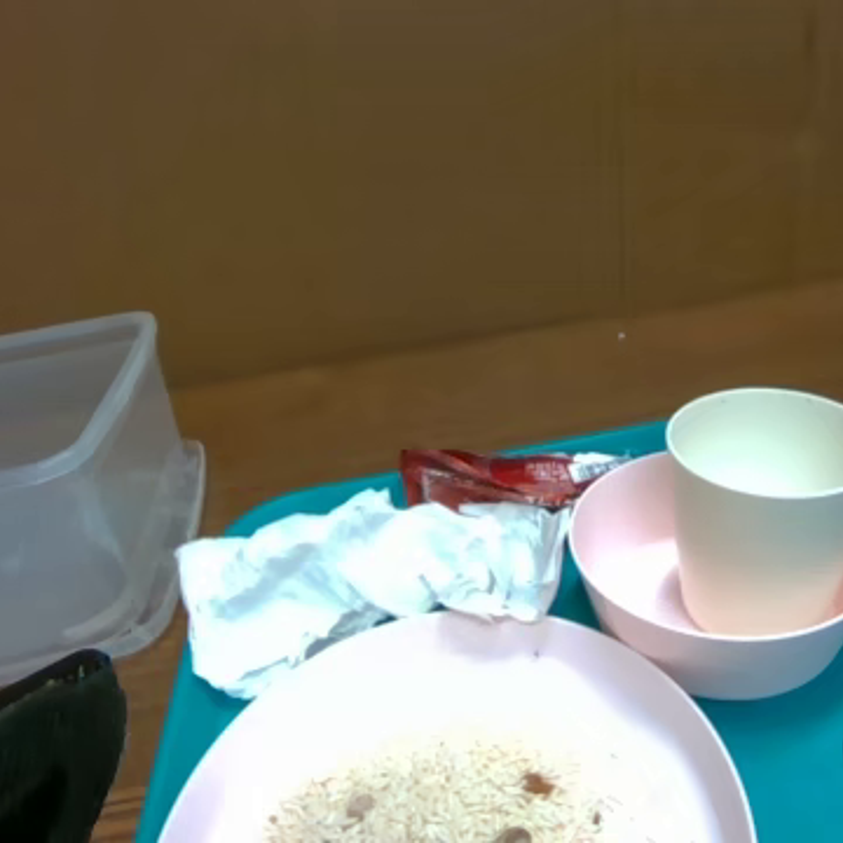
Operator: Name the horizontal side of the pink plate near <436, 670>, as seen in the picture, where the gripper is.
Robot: right
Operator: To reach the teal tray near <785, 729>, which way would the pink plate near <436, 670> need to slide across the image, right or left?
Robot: right
